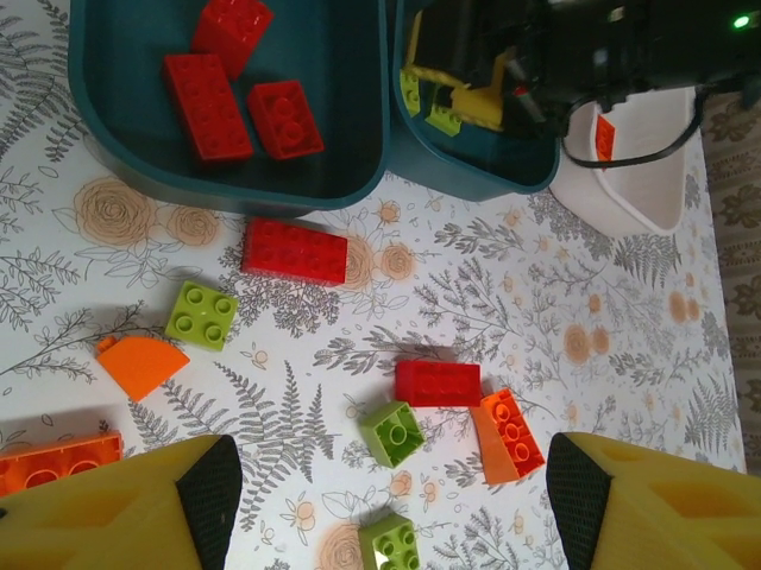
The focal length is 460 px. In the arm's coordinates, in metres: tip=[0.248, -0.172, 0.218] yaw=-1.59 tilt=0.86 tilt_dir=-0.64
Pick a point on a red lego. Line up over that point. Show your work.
Red lego: pixel (278, 106)
Going straight down, the gripper lands at: (188, 411)
Offset right in the image ≈ 0.034 m
Offset up in the image ≈ 0.188 m
Image right, in the arm's axes = (cos(yaw), sin(yaw)) = (cos(-1.59), sin(-1.59)) = (-0.019, -1.000)
Image up, in the arm's axes = (-sin(yaw), cos(yaw)) = (1.000, -0.019)
Move = offset right × image right + offset up × image up = 0.034 × (-0.019, -1.000) + 0.188 × (1.000, -0.019) = (0.187, -0.038) m
Goal = tip + move = (0.248, -0.172) + (0.187, -0.038) = (0.435, -0.210) m
Length of the move = √(0.187² + (-0.038)²) = 0.191 m
Already lined up (within 0.02 m)? 0.191 ≥ 0.02, so no
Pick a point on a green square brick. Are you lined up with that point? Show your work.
Green square brick: pixel (202, 315)
Going straight down, the gripper lands at: (188, 411)
Offset right in the image ≈ 0.000 m
Offset up in the image ≈ 0.052 m
Image right, in the arm's axes = (cos(yaw), sin(yaw)) = (cos(-1.59), sin(-1.59)) = (-0.019, -1.000)
Image up, in the arm's axes = (-sin(yaw), cos(yaw)) = (1.000, -0.019)
Move = offset right × image right + offset up × image up = 0.000 × (-0.019, -1.000) + 0.052 × (1.000, -0.019) = (0.052, -0.001) m
Goal = tip + move = (0.248, -0.172) + (0.052, -0.001) = (0.300, -0.173) m
Length of the move = √(0.052² + (-0.001)²) = 0.052 m
Lined up (within 0.02 m)? 0.052 ≥ 0.02, so no
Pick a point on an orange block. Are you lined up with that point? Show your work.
Orange block: pixel (140, 362)
Going straight down, the gripper lands at: (188, 411)
Offset right in the image ≈ -0.029 m
Offset up in the image ≈ 0.025 m
Image right, in the arm's axes = (cos(yaw), sin(yaw)) = (cos(-1.59), sin(-1.59)) = (-0.019, -1.000)
Image up, in the arm's axes = (-sin(yaw), cos(yaw)) = (1.000, -0.019)
Move = offset right × image right + offset up × image up = -0.029 × (-0.019, -1.000) + 0.025 × (1.000, -0.019) = (0.026, 0.029) m
Goal = tip + move = (0.248, -0.172) + (0.026, 0.029) = (0.274, -0.143) m
Length of the move = √(0.026² + 0.029²) = 0.039 m
Lined up (within 0.02 m)? 0.039 ≥ 0.02, so no
